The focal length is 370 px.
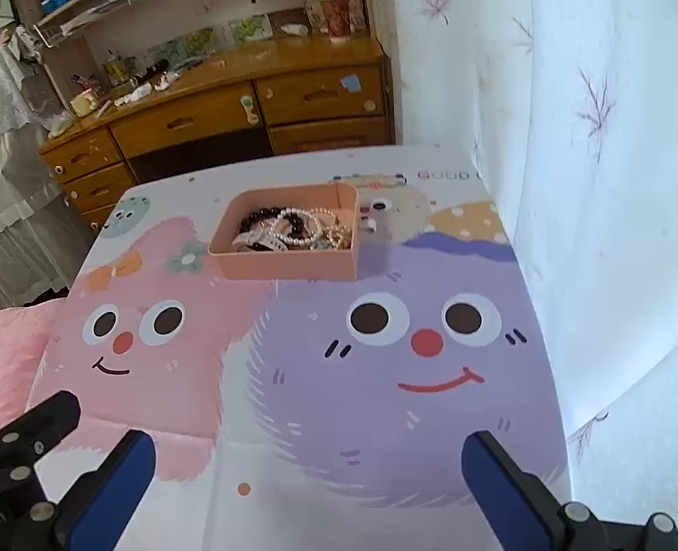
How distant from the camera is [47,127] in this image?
3.074 feet

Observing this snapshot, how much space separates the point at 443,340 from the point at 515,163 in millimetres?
231

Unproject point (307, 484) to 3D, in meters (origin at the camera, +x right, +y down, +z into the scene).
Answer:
(-0.025, 0.180, 0.279)

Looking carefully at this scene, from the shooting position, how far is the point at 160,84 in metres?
0.92

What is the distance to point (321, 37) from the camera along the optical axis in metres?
1.06

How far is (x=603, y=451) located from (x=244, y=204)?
1.665 feet

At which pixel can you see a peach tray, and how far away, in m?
[283,266], 0.417 m

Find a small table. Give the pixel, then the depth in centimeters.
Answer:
(307, 536), 24.8 centimeters

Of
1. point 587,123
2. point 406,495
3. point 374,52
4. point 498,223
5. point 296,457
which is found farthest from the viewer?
point 374,52

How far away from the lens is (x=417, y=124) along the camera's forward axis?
625 millimetres

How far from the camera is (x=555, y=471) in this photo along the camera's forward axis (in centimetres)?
25.6

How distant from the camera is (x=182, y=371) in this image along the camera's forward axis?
36.7cm

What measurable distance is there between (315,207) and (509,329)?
0.30m

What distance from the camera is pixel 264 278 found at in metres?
0.44

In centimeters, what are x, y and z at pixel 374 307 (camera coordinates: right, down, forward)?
(3.9, 3.5, 39.5)

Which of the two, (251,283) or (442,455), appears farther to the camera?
(251,283)

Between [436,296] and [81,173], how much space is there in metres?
1.26

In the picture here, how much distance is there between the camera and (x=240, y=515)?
0.26 metres

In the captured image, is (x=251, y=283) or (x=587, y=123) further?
(x=251, y=283)
